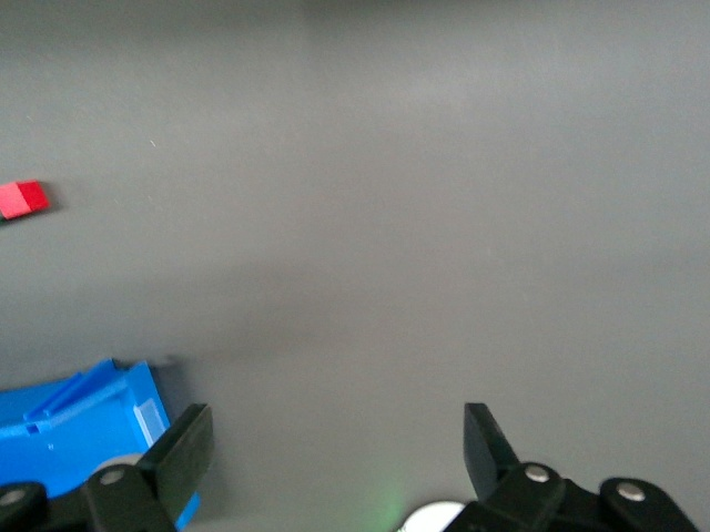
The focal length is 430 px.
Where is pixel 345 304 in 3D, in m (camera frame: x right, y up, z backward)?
(-0.017, -0.051, -0.605)

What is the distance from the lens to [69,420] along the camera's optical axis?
63.6 cm

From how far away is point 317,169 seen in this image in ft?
1.796

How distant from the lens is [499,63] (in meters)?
0.514

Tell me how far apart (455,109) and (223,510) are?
0.721 meters

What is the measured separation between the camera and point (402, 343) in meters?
0.625

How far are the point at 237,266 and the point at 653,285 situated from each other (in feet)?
1.922

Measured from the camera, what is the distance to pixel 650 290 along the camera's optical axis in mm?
609

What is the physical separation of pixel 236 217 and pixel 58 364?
1.164 ft

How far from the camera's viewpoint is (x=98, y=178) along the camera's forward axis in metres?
0.545

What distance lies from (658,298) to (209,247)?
0.638 m

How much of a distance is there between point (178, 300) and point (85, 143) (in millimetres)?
230

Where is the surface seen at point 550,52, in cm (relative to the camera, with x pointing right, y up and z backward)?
(23.2, 25.9, -51.1)

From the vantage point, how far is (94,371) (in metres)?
0.582

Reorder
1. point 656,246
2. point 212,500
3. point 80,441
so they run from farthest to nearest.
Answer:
point 212,500 > point 80,441 > point 656,246

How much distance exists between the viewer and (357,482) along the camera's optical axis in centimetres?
70.2

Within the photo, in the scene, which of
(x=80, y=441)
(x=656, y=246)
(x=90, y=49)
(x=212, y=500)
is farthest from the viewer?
(x=212, y=500)

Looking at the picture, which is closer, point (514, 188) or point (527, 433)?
point (514, 188)

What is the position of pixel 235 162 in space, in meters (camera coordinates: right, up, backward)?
(-0.155, 0.134, -0.543)

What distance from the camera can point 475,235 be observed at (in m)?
0.578

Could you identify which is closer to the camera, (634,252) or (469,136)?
(469,136)

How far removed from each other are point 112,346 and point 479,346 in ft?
1.755

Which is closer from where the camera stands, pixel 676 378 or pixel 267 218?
pixel 267 218
